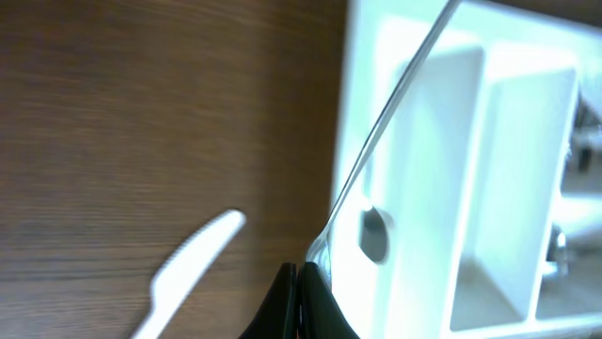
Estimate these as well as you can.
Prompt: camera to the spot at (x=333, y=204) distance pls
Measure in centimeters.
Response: about 22.5 cm

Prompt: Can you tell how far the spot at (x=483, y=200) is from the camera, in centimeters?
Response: about 26.3 cm

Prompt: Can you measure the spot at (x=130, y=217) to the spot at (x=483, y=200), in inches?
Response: about 10.8 in

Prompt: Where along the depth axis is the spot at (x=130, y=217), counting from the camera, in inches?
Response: about 7.4 in

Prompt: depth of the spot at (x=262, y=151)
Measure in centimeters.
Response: about 20.7 cm

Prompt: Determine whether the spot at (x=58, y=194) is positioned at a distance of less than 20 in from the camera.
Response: yes

